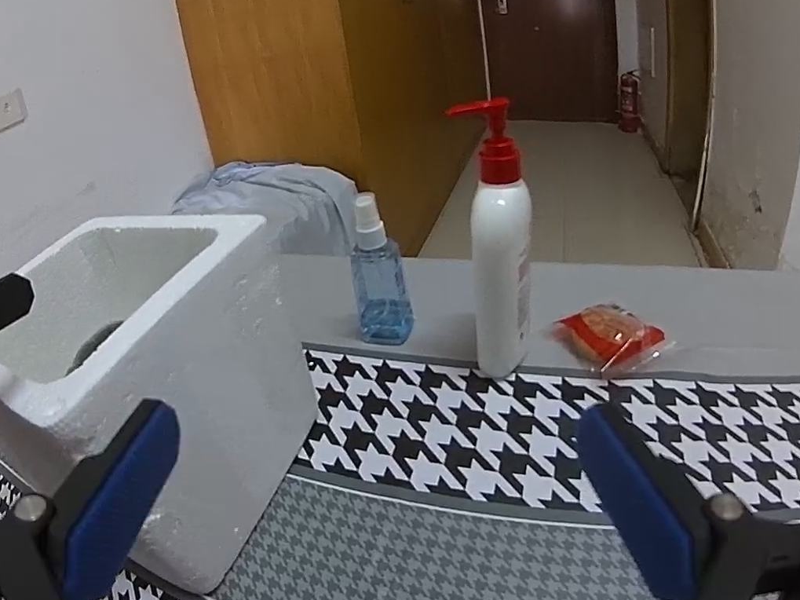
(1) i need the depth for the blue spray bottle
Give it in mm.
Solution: I'd say 401mm.
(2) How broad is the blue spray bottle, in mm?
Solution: Something like 41mm.
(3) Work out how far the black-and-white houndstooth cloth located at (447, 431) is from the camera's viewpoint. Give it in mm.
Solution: It's about 316mm away.
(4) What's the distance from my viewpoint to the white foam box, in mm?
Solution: Looks like 222mm.
